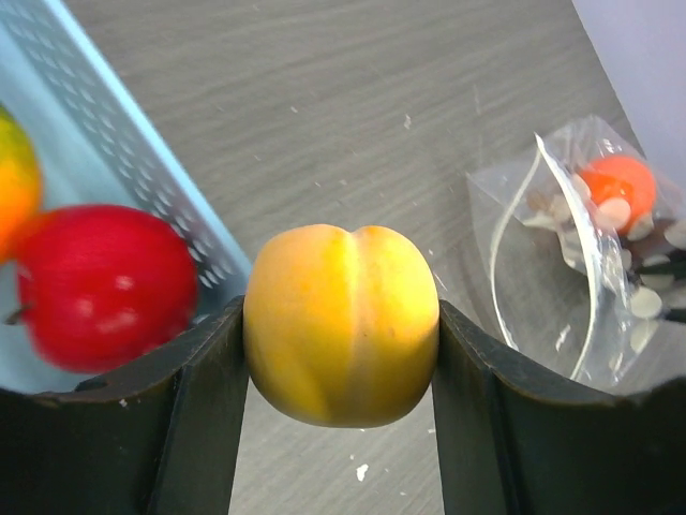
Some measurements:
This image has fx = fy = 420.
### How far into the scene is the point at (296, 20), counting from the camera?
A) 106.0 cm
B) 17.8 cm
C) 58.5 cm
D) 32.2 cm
D

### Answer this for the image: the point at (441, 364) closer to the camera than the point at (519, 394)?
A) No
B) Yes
A

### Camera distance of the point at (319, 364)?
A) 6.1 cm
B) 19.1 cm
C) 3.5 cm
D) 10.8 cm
D

